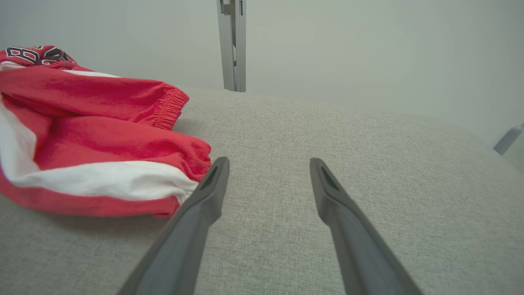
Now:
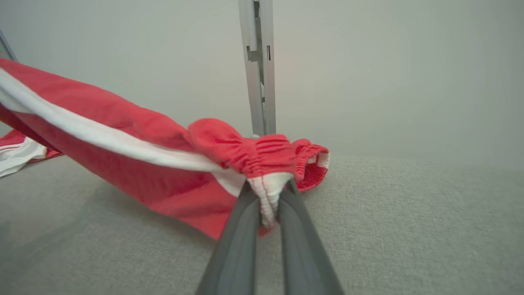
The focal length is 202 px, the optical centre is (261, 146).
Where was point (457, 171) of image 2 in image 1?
[378, 109]
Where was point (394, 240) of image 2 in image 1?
[323, 138]
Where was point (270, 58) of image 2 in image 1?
[242, 13]
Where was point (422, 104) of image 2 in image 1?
[368, 68]
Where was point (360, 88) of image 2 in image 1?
[320, 50]
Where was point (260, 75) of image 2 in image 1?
[233, 30]
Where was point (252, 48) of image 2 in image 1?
[225, 1]
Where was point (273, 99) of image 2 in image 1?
[243, 55]
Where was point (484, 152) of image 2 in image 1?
[412, 112]
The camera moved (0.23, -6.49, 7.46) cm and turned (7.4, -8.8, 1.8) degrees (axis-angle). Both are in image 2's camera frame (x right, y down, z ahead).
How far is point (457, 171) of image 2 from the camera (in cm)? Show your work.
In image 1: (378, 109)
Lens distortion: too large to triangulate
Depth ≈ 26.5 cm
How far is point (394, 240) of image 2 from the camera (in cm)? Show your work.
In image 1: (323, 138)
Lens distortion: small
With the camera's turn undone = (323, 138) rotated by (-7.4, 8.8, -1.8) degrees = (359, 162)
Shift in y = 162 − 240 = -78 px
Pixels from centre = 162 − 146 = 16 px
Depth = (focal length × move down − pixels from centre × move ahead) ÷ shift = (202 × (-6.49) − 16 × 7.46) ÷ (-78) = (-1310.98 − 119.36) ÷ (-78) = -1430.34 ÷ (-78) = 18.3 cm
